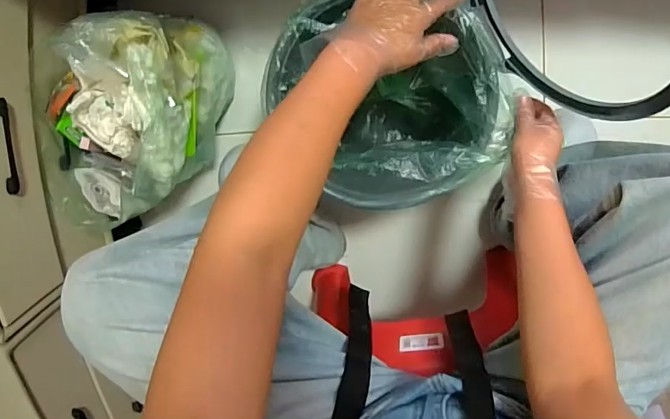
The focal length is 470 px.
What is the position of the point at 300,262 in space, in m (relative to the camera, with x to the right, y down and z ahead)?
(-0.055, 0.084, 0.749)

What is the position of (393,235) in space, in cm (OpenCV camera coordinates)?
(10.5, 4.6, 83.9)

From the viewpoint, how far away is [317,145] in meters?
0.360

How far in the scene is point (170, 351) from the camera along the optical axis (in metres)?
0.262

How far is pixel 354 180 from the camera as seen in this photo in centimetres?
53.0

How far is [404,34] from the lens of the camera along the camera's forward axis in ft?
1.411

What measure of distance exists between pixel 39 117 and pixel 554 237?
71.4 centimetres

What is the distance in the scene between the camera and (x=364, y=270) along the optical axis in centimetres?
87.6

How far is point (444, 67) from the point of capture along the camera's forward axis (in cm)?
53.7

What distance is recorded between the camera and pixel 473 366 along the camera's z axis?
0.480 meters

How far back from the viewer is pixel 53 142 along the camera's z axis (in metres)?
0.640

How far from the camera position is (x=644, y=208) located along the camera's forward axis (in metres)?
0.389

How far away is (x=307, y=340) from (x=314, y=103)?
0.917 feet

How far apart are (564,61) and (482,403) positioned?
1.974ft

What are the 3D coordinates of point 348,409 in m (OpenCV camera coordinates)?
(0.007, 0.213, 0.470)

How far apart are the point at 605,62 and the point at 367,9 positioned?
1.660 ft
